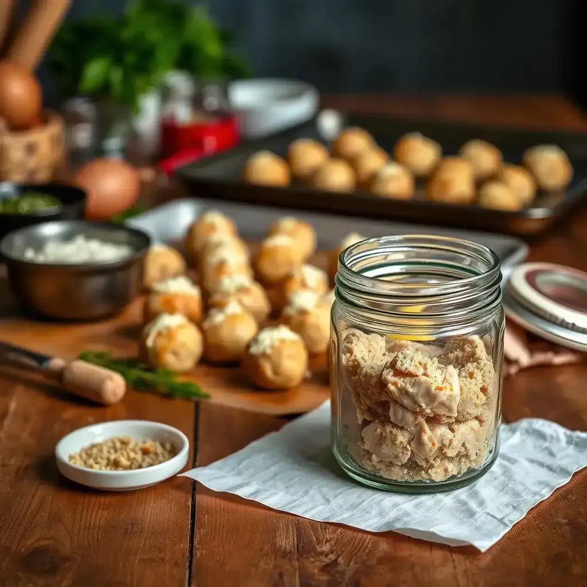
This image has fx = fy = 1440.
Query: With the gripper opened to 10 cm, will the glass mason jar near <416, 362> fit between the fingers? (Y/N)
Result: Y.
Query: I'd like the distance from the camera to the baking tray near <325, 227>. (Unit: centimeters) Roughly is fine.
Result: Roughly 107 cm.
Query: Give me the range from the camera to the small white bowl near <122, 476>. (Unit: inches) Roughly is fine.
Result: Roughly 28 in.
